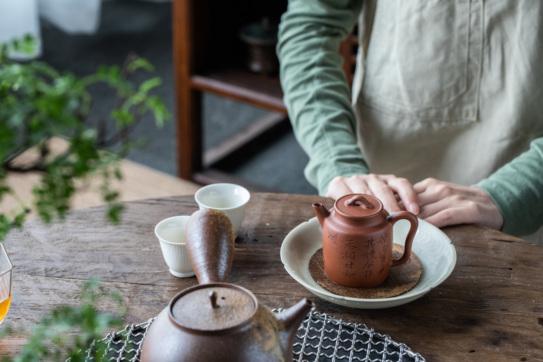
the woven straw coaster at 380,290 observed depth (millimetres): 778
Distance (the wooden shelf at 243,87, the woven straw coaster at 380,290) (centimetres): 97.8
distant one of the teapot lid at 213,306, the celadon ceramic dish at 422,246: celadon ceramic dish
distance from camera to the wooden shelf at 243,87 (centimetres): 168.6
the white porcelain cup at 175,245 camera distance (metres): 0.792
